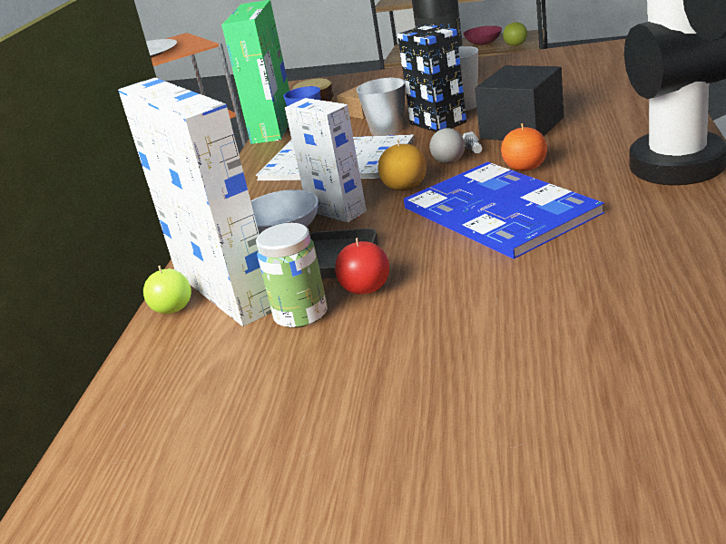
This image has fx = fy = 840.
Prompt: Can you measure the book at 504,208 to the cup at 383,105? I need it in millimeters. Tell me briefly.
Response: About 419 mm, straight-line.

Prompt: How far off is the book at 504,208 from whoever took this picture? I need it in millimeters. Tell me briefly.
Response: Roughly 1164 mm.

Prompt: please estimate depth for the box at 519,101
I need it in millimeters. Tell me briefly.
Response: Roughly 1367 mm.

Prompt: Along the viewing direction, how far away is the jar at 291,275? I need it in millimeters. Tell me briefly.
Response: Around 971 mm.

